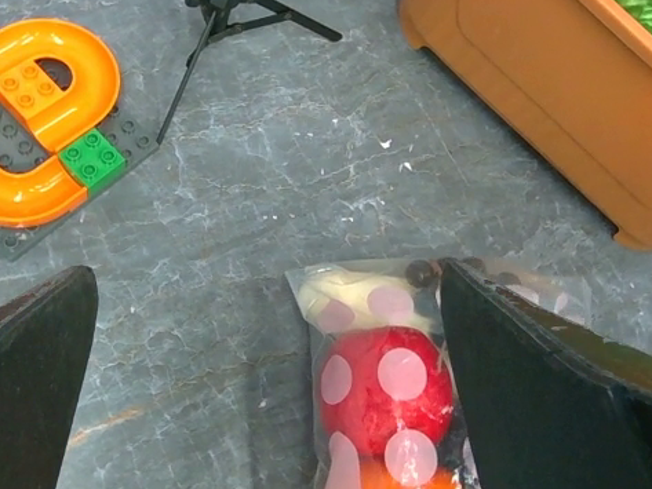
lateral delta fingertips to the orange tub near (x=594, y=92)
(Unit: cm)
right by 23 cm

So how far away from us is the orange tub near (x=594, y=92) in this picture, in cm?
approximately 41 cm

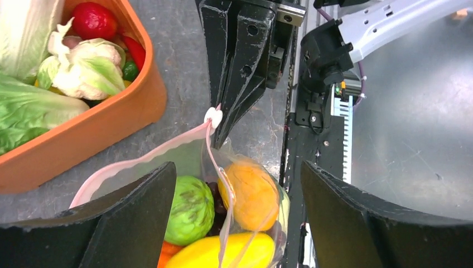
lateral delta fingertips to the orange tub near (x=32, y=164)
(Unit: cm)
left by 29 cm

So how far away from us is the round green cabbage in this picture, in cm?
approximately 24 cm

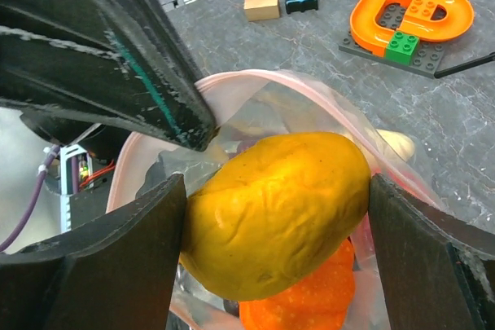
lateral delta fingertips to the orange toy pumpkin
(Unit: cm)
right by 2 cm

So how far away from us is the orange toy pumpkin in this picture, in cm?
approximately 17 cm

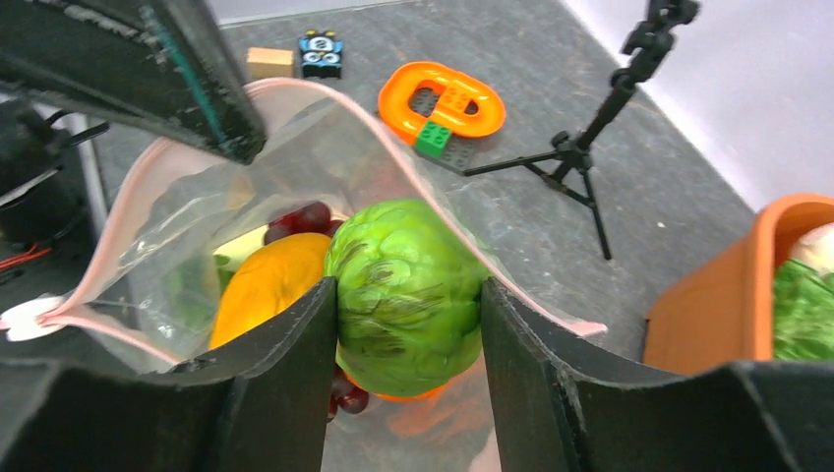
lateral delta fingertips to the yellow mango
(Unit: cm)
left by 6 cm

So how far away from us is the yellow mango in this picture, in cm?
approximately 19 cm

